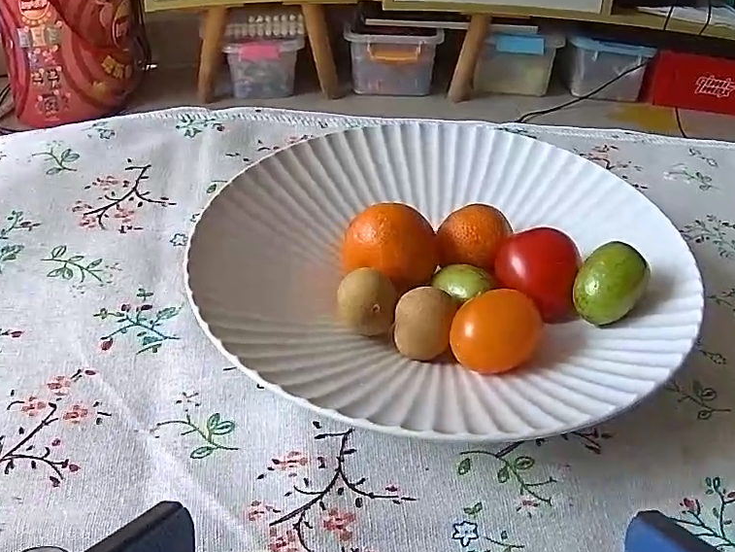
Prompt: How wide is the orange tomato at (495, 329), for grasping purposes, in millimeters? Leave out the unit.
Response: 35

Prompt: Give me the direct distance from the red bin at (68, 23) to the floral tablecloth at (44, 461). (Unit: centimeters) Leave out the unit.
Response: 104.8

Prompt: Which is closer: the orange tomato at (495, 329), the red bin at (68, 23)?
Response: orange tomato

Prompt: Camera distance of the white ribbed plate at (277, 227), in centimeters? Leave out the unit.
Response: 31.2

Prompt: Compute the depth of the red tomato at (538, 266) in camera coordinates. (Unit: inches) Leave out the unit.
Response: 11.1

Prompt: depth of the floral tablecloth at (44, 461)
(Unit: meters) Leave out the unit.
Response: 0.238

